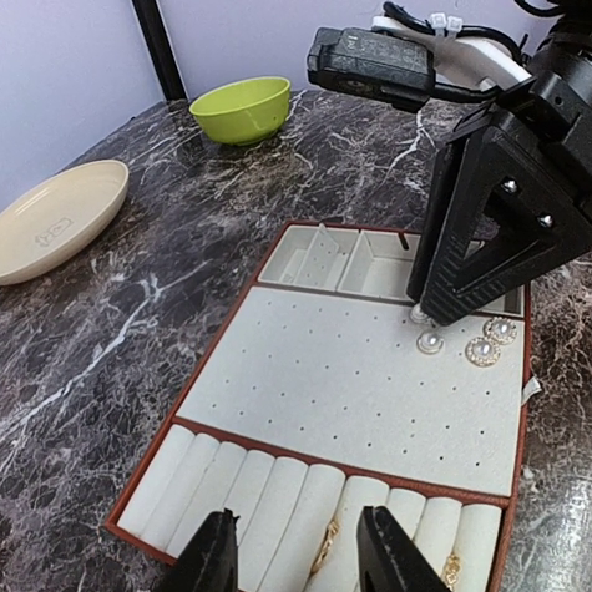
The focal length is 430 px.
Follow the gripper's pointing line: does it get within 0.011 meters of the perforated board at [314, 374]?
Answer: no
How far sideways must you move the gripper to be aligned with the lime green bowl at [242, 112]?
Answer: 0.050 meters left
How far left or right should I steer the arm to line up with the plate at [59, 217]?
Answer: 0.257 meters left
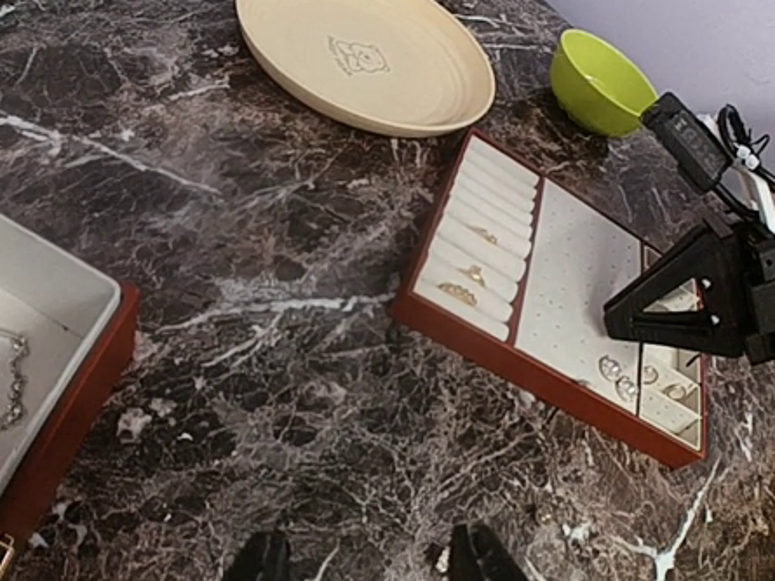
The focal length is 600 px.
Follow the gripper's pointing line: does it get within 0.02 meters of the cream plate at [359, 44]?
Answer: no
